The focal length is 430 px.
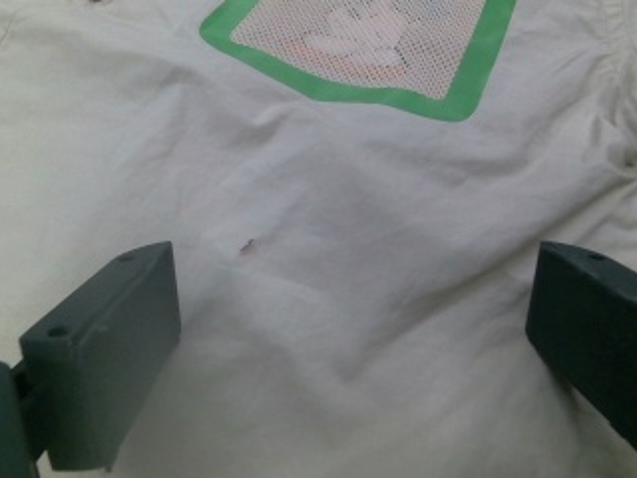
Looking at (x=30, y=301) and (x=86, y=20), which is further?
(x=86, y=20)

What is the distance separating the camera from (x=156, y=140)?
12.6 centimetres

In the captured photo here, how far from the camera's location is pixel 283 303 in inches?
4.13

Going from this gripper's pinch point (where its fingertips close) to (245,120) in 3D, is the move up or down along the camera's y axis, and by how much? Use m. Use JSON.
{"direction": "up", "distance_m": 0.042}

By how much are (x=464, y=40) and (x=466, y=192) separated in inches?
2.65

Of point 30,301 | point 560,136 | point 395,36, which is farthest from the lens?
point 395,36

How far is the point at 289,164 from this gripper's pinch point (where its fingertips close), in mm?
34

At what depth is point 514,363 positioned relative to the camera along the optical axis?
9.1 cm

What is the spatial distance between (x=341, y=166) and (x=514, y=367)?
6.7 centimetres

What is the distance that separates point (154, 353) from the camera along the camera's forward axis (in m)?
0.078

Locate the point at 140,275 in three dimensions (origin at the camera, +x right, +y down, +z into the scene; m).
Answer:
(-0.030, 0.006, 0.074)

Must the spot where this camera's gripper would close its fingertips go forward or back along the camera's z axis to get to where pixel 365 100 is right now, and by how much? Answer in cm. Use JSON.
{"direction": "forward", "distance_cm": 2.4}

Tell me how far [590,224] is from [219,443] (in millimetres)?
107

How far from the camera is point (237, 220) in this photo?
0.115 metres

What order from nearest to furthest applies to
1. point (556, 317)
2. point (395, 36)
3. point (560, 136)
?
point (556, 317), point (560, 136), point (395, 36)

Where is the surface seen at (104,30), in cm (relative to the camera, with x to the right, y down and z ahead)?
(-7.5, -7.3, 15.1)

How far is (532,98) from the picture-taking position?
135 mm

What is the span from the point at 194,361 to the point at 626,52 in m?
0.168

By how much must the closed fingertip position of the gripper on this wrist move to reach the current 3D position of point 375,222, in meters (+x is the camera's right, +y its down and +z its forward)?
(0.007, -0.011, 0.002)

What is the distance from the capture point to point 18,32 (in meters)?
0.149

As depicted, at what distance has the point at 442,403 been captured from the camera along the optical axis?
0.307 ft

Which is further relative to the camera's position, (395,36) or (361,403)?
(395,36)

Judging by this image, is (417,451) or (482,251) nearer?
(417,451)

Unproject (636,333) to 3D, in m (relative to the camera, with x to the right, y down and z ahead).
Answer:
(0.049, 0.015, 0.067)

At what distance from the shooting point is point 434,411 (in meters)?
0.093

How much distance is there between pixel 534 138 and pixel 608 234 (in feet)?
0.114

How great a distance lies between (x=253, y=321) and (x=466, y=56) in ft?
0.376
